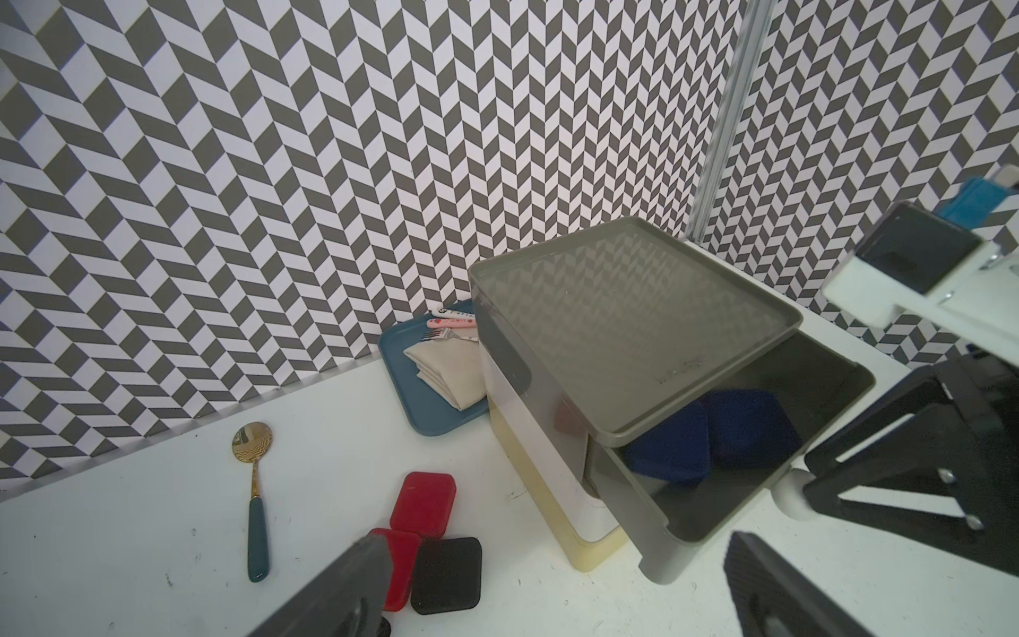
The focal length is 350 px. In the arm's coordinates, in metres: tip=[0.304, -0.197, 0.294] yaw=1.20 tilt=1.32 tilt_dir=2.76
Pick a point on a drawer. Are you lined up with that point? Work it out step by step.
Drawer: pixel (635, 308)
Where the gripper would land if lowered vertically: below the picture
Offset right in the picture ~ 0.082 m
Offset up in the picture ~ 0.192 m
Picture right, in the arm's axes = (cos(yaw), sin(yaw)) = (cos(1.20), sin(1.20)) = (0.362, 0.932)
Picture up, in the arm's axes = (-sin(yaw), cos(yaw)) = (-0.932, 0.362)
Move = offset right * picture right + offset up * picture up = 0.082 * (0.362, 0.932) + 0.192 * (-0.932, 0.362) = (-0.149, 0.146) m
Goal = tip + move = (0.304, -0.197) + (-0.149, 0.146) = (0.155, -0.051) m
Distance to move = sqrt((-0.149)**2 + 0.146**2) = 0.209 m
Lined up (within 0.02 m)? 0.209 >= 0.02, so no
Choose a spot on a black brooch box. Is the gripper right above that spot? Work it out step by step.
Black brooch box: pixel (446, 574)
Where the gripper would land if lowered vertically: below the picture
Offset right in the picture ~ -0.080 m
Offset up in the picture ~ 0.075 m
Picture right, in the arm's axes = (cos(yaw), sin(yaw)) = (cos(1.20), sin(1.20)) = (0.362, 0.932)
Picture up, in the arm's axes = (-sin(yaw), cos(yaw)) = (-0.932, 0.362)
Move = offset right * picture right + offset up * picture up = -0.080 * (0.362, 0.932) + 0.075 * (-0.932, 0.362) = (-0.099, -0.047) m
Goal = tip + move = (0.304, -0.197) + (-0.099, -0.047) = (0.205, -0.244) m
Distance to move = sqrt((-0.099)**2 + (-0.047)**2) = 0.110 m
Lined up (within 0.02 m)? 0.110 >= 0.02, so no
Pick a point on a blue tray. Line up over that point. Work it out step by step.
Blue tray: pixel (435, 407)
Where the gripper would land if lowered vertically: below the picture
Offset right in the picture ~ -0.127 m
Offset up in the picture ~ 0.260 m
Picture right, in the arm's axes = (cos(yaw), sin(yaw)) = (cos(1.20), sin(1.20)) = (0.362, 0.932)
Picture up, in the arm's axes = (-sin(yaw), cos(yaw)) = (-0.932, 0.362)
Move = offset right * picture right + offset up * picture up = -0.127 * (0.362, 0.932) + 0.260 * (-0.932, 0.362) = (-0.288, -0.024) m
Goal = tip + move = (0.304, -0.197) + (-0.288, -0.024) = (0.016, -0.221) m
Distance to move = sqrt((-0.288)**2 + (-0.024)**2) = 0.289 m
Already lined up (within 0.02 m)? 0.289 >= 0.02, so no
